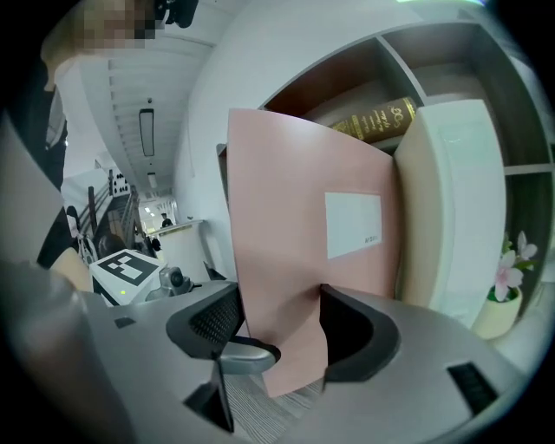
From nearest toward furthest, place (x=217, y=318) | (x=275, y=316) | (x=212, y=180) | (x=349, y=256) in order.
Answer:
(x=217, y=318) → (x=275, y=316) → (x=349, y=256) → (x=212, y=180)

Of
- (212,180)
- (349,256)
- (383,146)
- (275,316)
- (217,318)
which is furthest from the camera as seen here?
(212,180)

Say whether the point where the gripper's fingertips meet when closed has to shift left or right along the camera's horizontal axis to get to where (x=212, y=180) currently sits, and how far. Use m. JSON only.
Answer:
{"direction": "left", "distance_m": 0.508}

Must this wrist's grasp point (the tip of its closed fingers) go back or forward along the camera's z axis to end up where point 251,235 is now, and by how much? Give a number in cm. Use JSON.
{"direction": "back", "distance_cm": 2.8}

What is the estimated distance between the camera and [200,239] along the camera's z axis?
173.9cm

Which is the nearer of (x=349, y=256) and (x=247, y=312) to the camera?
(x=247, y=312)

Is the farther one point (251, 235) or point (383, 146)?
point (383, 146)

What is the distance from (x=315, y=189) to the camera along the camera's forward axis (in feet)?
0.311

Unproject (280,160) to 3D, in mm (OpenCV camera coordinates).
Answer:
(2, -42, 85)

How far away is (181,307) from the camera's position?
51 mm

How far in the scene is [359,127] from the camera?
0.462ft

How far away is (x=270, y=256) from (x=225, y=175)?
1.738 feet

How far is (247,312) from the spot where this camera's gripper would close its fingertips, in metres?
0.032

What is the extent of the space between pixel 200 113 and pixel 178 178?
1914 mm

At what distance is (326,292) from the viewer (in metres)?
0.081

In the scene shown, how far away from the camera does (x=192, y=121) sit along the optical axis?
1.149m

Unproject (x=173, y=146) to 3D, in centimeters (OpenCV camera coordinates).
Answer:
(-228.1, -166.8, 215.9)

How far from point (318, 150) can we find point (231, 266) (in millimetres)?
1189

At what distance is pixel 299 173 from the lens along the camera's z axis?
90 mm

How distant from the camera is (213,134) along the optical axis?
79.5cm

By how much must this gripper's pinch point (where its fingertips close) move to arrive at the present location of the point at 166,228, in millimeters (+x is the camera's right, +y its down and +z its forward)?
(-773, -12, 646)

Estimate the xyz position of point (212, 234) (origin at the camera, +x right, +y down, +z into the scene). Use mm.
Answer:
(-661, 123, 1253)

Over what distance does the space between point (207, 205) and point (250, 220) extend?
1.285m

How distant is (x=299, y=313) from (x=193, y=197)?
1867 millimetres

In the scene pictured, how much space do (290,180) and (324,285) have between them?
8.1 centimetres

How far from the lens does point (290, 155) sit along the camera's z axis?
88 mm
